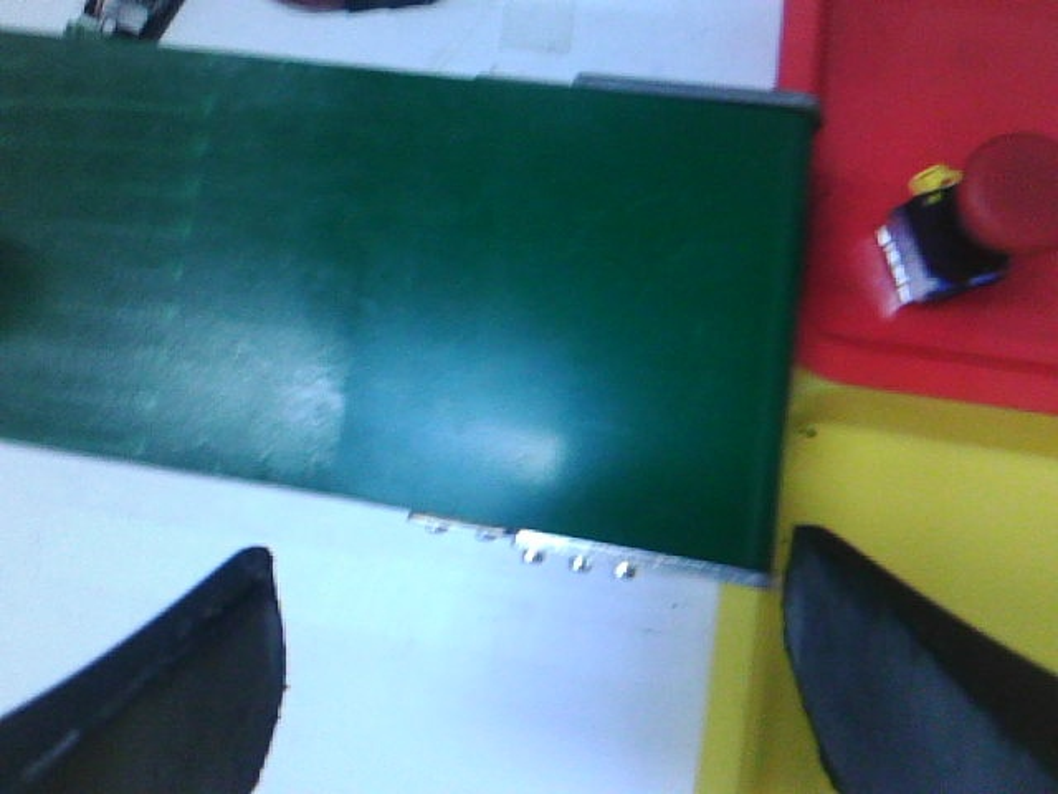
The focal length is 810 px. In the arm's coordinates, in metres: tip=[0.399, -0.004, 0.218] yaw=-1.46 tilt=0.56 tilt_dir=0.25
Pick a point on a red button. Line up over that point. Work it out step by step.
Red button: at (1009, 189)
Going straight down, the gripper lands at: (582, 570)
Gap right in the image ≈ 0.129 m
Gap up in the image ≈ 0.106 m
Image right, in the arm's axes = (cos(yaw), sin(yaw)) = (cos(-1.46), sin(-1.46)) = (0.111, -0.994)
Image up, in the arm's axes = (-sin(yaw), cos(yaw)) = (0.994, 0.111)
Move = gap right * image right + gap up * image up = 0.129 * (0.111, -0.994) + 0.106 * (0.994, 0.111) = (0.120, -0.116) m
Target = tip + move = (0.399, -0.004) + (0.120, -0.116) = (0.519, -0.120) m
Distance to move = sqrt(0.120^2 + (-0.116)^2) = 0.167 m
Lined up before moving (within 0.02 m)? 0.167 >= 0.02, so no
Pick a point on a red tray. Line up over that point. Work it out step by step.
Red tray: at (916, 78)
Going straight down, the gripper lands at: (582, 570)
Gap right in the image ≈ 0.136 m
Gap up in the image ≈ 0.185 m
Image right, in the arm's axes = (cos(yaw), sin(yaw)) = (cos(-1.46), sin(-1.46)) = (0.111, -0.994)
Image up, in the arm's axes = (-sin(yaw), cos(yaw)) = (0.994, 0.111)
Move = gap right * image right + gap up * image up = 0.136 * (0.111, -0.994) + 0.185 * (0.994, 0.111) = (0.199, -0.115) m
Target = tip + move = (0.399, -0.004) + (0.199, -0.115) = (0.598, -0.119) m
Distance to move = sqrt(0.199^2 + (-0.115)^2) = 0.230 m
Lined up before moving (within 0.02 m)? 0.230 >= 0.02, so no
